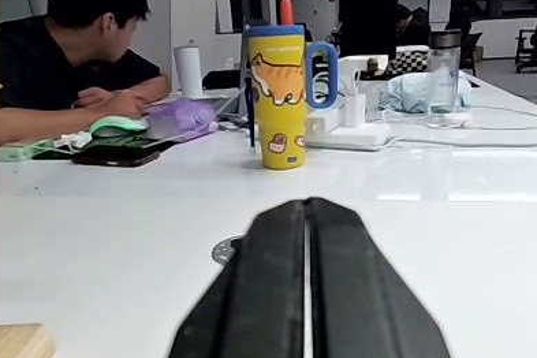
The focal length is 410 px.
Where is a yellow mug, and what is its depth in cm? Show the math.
Position in the image: (280, 56)
Edge pixels: (292, 26), (292, 167)
Size in the image = 167 - 26 = 141 px
True size ≈ 20.2 cm
Depth = focal length · true size / size in the image = 410 · 20.2 / 141 = 58.7 cm
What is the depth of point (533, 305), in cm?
29.9
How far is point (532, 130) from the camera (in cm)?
76.7
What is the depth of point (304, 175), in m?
0.610
